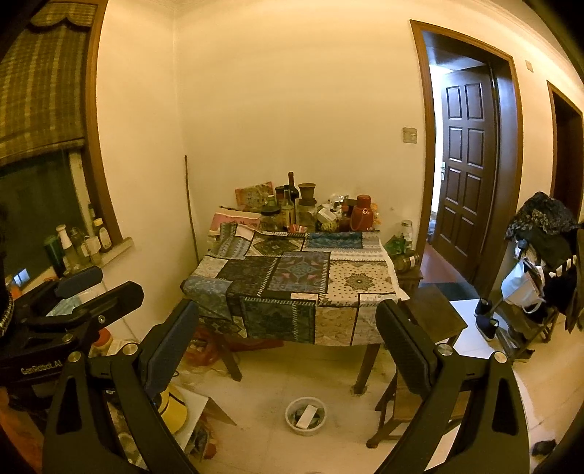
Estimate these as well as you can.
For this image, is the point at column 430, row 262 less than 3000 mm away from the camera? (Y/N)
Y
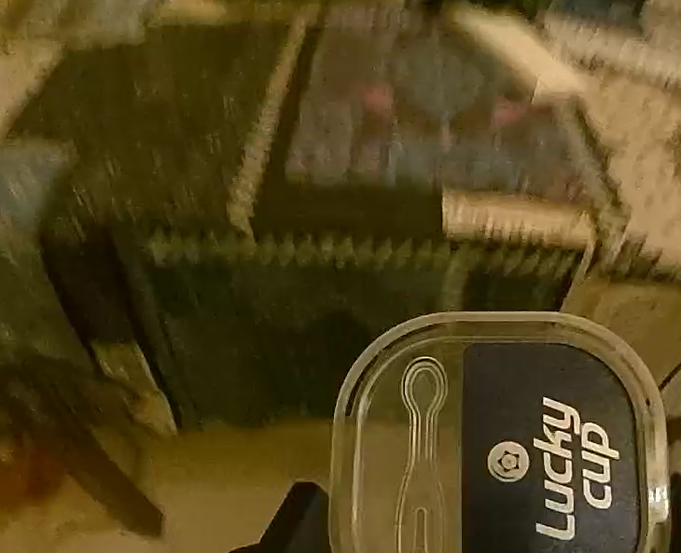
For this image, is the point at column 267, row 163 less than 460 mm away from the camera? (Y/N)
Y
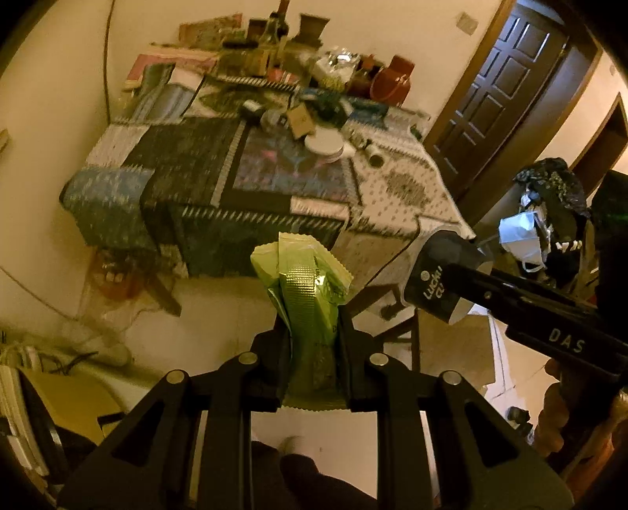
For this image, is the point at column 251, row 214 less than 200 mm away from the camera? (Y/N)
N
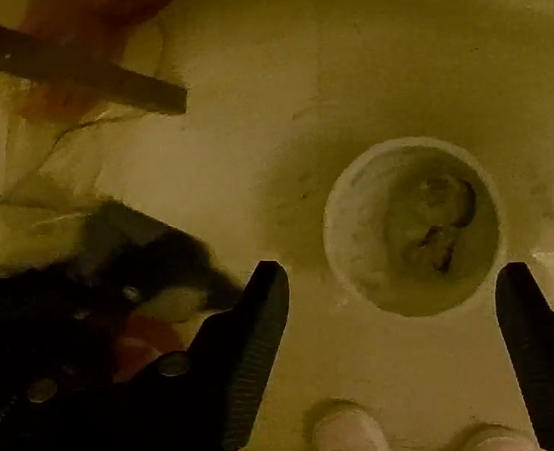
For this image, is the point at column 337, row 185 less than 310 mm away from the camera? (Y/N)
N
